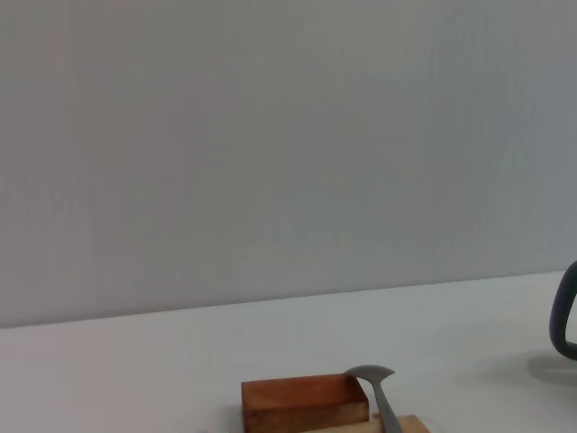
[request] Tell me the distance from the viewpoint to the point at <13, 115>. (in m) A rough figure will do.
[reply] I'd say 0.39 metres.
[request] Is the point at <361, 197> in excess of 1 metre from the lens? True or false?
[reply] False.
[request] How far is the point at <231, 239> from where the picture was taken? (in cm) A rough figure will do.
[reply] Roughly 46 centimetres from the viewpoint.
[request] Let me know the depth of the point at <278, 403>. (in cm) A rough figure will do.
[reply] The depth is 29 centimetres.
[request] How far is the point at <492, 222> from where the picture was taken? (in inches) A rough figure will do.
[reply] About 21 inches from the camera.
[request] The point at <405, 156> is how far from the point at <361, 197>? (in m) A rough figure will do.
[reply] Estimated: 0.05 metres.
